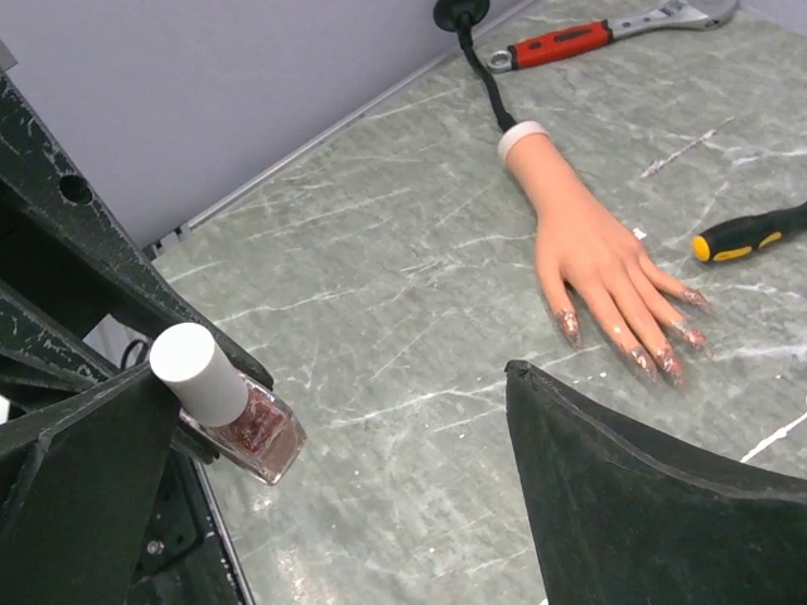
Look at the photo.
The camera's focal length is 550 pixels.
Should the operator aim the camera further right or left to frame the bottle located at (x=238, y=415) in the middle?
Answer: left
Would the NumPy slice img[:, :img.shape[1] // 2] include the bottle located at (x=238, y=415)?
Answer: yes
